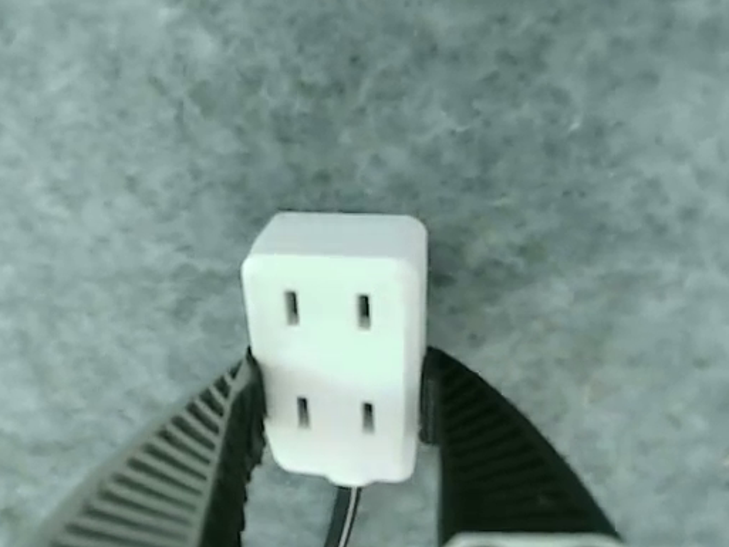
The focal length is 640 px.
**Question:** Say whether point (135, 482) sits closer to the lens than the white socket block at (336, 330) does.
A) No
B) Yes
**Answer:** B

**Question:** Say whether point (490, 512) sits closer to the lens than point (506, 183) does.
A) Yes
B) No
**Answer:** A

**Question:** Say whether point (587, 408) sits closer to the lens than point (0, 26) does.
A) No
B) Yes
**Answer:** A

